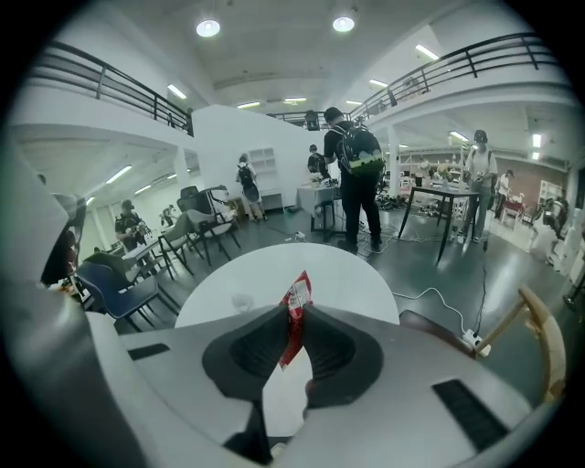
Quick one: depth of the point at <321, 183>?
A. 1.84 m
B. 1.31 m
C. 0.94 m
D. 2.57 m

A

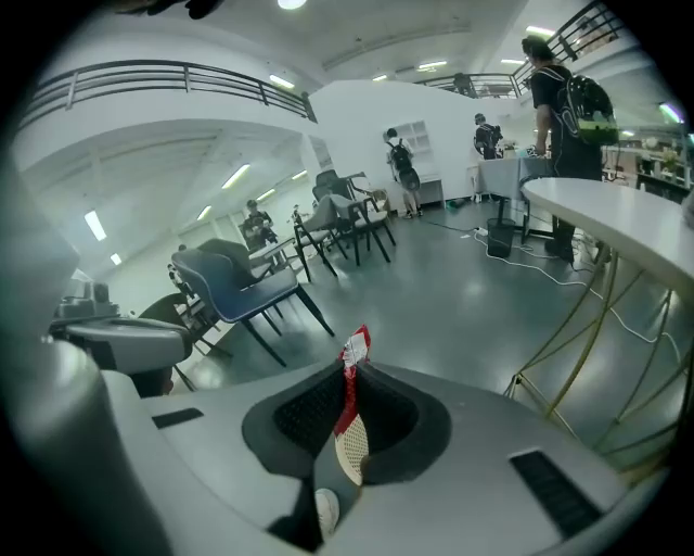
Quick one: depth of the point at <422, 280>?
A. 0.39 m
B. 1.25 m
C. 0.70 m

B

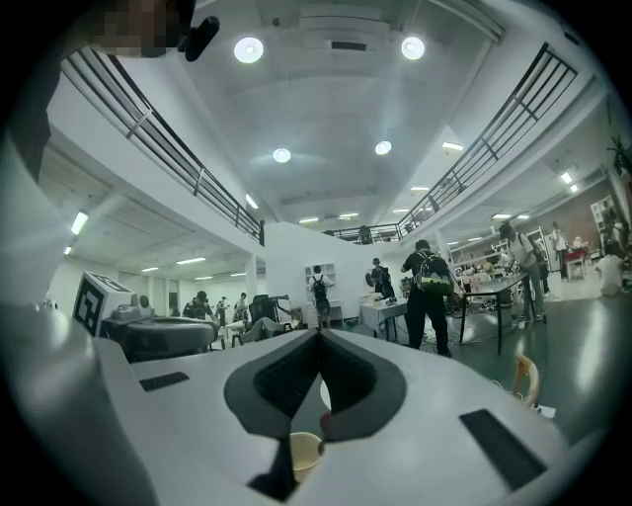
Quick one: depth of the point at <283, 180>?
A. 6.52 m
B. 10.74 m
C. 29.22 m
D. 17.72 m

A

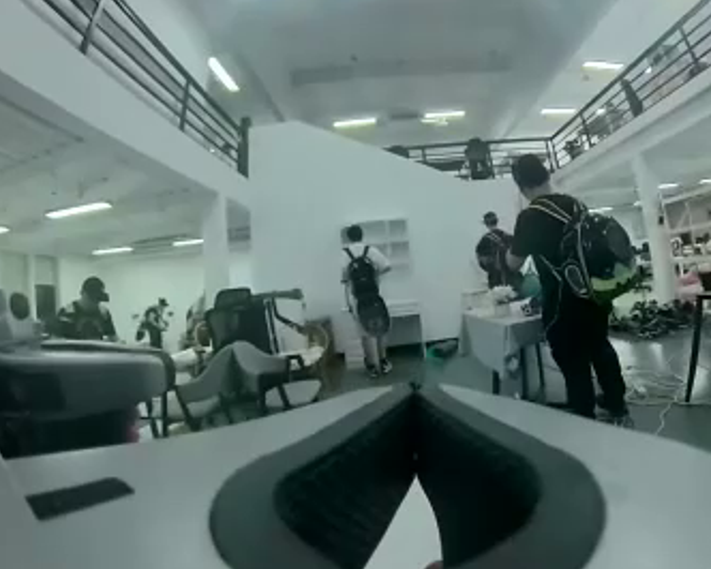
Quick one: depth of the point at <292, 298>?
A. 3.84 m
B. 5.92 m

A

